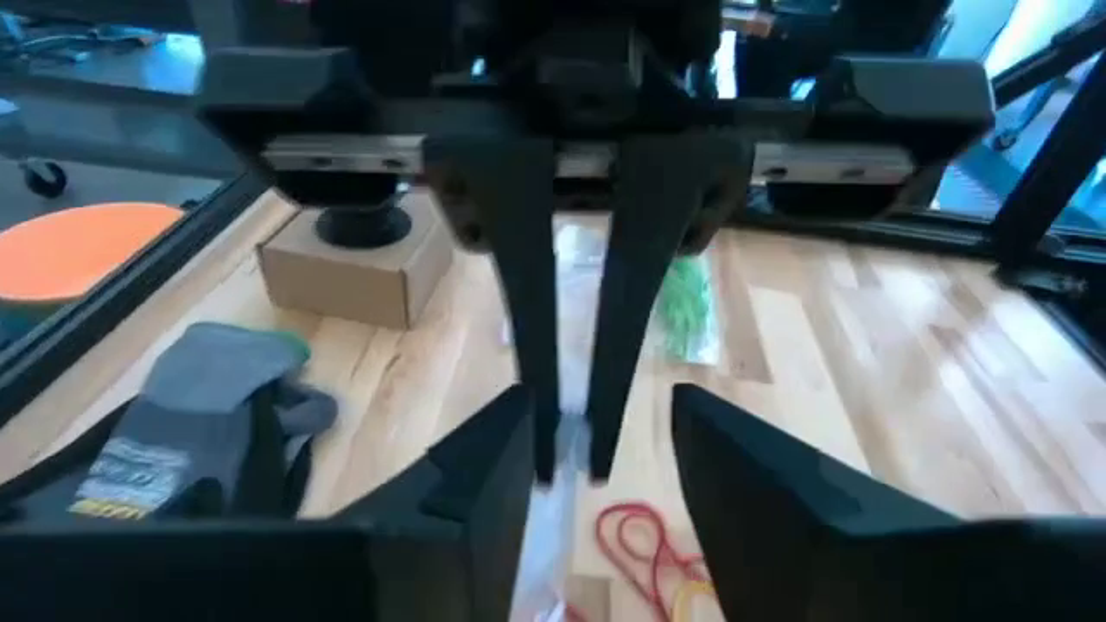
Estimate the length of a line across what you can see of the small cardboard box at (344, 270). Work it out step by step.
Physical span ≈ 13.6 cm
Edges: (266, 283), (452, 253)
Span in the image = sqrt((452 - 266)^2 + (283 - 253)^2) = 188 px
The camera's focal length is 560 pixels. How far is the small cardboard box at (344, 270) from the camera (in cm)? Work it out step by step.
Distance = focal length * physical span / span in the image = 560 * 13.6 / 188 = 40.5 cm
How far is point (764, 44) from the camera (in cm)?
211.9
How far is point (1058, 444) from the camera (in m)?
0.374
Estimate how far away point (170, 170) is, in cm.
153.2
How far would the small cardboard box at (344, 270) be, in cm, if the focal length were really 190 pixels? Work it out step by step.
Distance = focal length * physical span / span in the image = 190 * 13.6 / 188 = 13.7 cm
